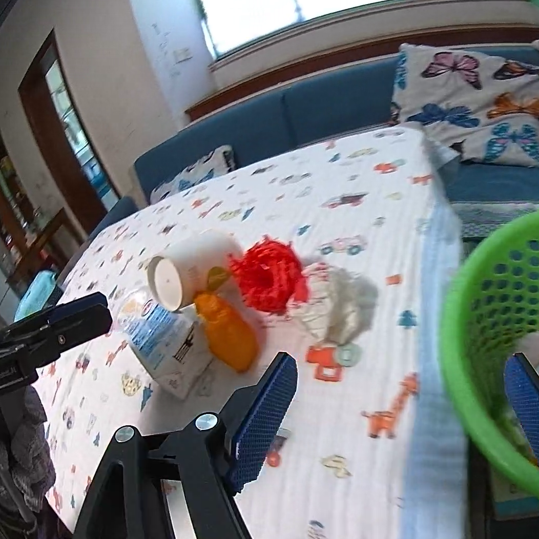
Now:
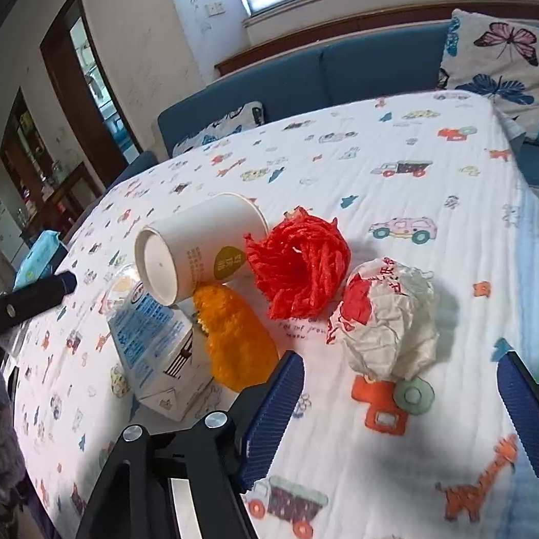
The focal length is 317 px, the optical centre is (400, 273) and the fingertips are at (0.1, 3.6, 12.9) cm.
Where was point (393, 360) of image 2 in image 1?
[327, 326]
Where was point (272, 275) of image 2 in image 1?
[248, 279]
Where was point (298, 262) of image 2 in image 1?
[266, 273]
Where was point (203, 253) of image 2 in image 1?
[199, 271]
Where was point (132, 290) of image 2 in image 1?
[141, 307]
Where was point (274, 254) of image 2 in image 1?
[248, 268]
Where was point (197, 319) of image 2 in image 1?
[197, 316]
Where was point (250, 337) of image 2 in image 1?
[235, 324]
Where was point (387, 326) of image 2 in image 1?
[320, 302]
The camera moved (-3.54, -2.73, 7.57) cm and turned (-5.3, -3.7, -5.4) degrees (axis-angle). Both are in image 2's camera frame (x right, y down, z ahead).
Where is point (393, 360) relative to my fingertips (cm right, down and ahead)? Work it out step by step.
In image 1: (327, 326)
Lens distortion: small
With the camera's turn undone = (327, 326) rotated by (5.3, 3.7, 5.4) degrees = (346, 290)
Disparity in y = 290 - 360 = -70 px
Pixels from centre = 290 - 273 = 17 px
Depth = (focal length · move down - pixels from centre · move ahead) / disparity = (317 · (-2.73) - 17 · 7.57) / (-70) = (-865.41 - 128.69) / (-70) = -994.1 / (-70) = 14.2 cm
Right of the camera = (x - centre x) · depth / focal length = (393 - 400) · 14.2 / 317 = -0.3 cm
Down from the camera = (y - centre y) · depth / focal length = (360 - 273) · 14.2 / 317 = 3.9 cm
Offset = (right, down, depth) - fingertips = (-0.3, 3.9, 14.2) - (0.1, 3.6, 12.9) = (-0.4, 0.3, 1.3) cm
Between the fingers? maybe
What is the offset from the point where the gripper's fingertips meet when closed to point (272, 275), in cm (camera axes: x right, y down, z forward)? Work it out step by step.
In image 1: (248, 279)
Lens distortion: large, but it mostly cancels out here
With the camera's turn undone = (248, 279) rotated by (5.3, 3.7, 5.4) degrees = (273, 237)
Disparity in y = 237 - 275 = -38 px
Pixels from centre = 237 - 273 = -36 px
Depth = (focal length · move down - pixels from centre · move ahead) / disparity = (317 · (-2.73) - (-36) · 7.57) / (-38) = (-865.41 - (-272.52)) / (-38) = -592.89 / (-38) = 15.6 cm
Right of the camera ≈ -6.6 cm
Down from the camera ≈ 0.1 cm
Offset = (right, down, depth) - fingertips = (-6.6, 0.1, 15.6) - (0.1, 3.6, 12.9) = (-6.7, -3.5, 2.7) cm
Between the fingers? no
